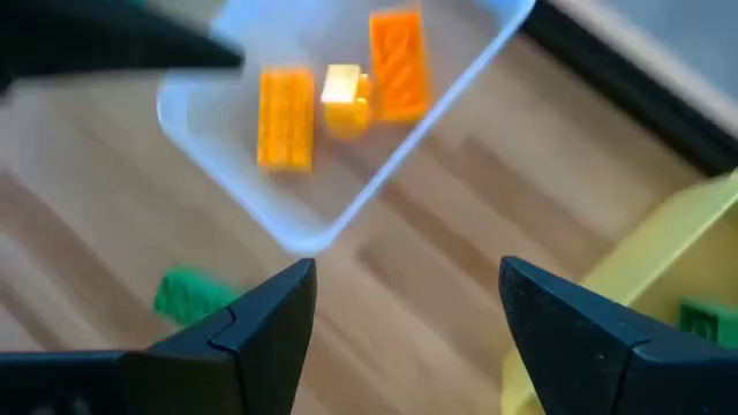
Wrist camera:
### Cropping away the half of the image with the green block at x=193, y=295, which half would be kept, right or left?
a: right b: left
a: right

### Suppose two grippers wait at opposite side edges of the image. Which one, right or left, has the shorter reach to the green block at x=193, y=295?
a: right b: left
b: left

